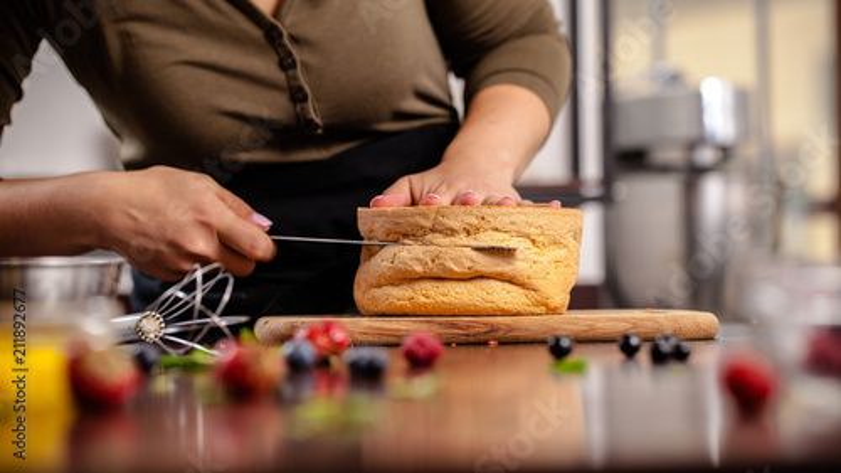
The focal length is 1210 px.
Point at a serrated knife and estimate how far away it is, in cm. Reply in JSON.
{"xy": [386, 243], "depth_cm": 84.1}
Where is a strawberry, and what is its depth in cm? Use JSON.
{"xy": [103, 377], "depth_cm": 57.4}
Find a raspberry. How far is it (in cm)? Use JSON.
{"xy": [749, 382], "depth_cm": 55.3}
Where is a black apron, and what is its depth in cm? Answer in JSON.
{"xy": [313, 217], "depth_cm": 95.3}
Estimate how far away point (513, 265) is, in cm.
83.7
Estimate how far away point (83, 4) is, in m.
0.903
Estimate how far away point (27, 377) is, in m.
0.583
